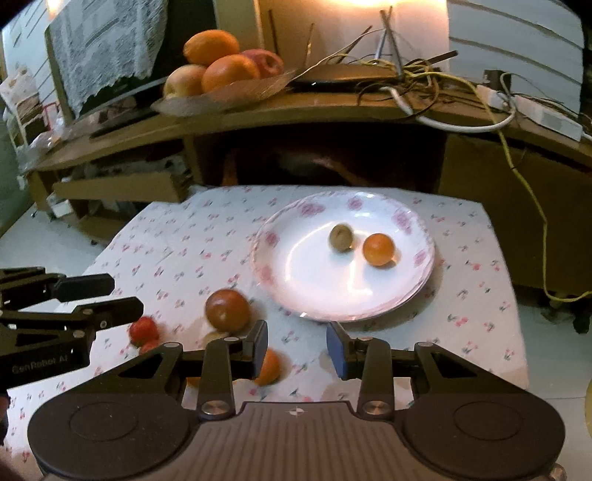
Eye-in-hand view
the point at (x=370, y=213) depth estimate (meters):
0.319
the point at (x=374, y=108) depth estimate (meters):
0.300
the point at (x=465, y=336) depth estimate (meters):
0.205
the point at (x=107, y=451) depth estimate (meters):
0.033
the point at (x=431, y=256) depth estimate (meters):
0.233
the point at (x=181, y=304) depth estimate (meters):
0.285
